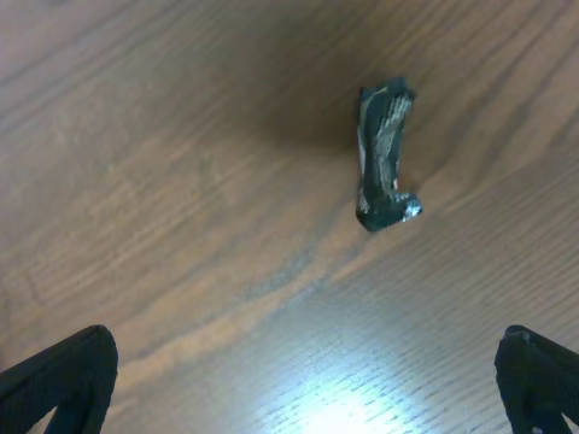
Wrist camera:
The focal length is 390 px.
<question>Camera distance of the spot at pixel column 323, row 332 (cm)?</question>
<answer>~23 centimeters</answer>
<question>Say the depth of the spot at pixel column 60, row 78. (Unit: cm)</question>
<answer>~26 centimeters</answer>
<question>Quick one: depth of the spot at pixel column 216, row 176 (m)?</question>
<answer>~0.24 meters</answer>
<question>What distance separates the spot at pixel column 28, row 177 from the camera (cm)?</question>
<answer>~27 centimeters</answer>
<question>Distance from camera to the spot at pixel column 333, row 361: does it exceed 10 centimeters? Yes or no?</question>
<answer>Yes</answer>
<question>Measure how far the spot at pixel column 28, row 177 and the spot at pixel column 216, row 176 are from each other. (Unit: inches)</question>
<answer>~5 inches</answer>
